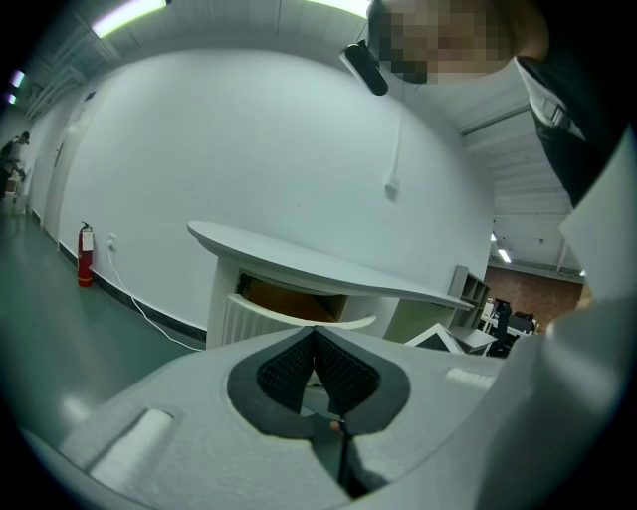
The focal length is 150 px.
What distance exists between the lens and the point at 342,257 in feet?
2.799

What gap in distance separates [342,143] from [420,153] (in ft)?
2.161

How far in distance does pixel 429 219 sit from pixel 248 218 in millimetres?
1224

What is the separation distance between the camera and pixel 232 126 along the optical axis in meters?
0.635

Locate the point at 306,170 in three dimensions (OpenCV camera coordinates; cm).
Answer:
(-6.4, -44.7, 75.5)

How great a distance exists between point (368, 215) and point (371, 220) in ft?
0.117

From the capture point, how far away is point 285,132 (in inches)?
27.69

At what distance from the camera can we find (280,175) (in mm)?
732

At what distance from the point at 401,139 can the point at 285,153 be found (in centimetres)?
84.1

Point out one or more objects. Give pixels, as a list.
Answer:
- red fire extinguisher (86, 255)

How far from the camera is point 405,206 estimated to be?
2.974ft

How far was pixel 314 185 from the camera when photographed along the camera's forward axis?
0.773m

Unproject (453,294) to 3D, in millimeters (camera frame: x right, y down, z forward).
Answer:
(1205, 368, 1045)

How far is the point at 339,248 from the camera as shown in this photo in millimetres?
843

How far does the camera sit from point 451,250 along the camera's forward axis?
1.060m

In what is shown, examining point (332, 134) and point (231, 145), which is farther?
point (332, 134)
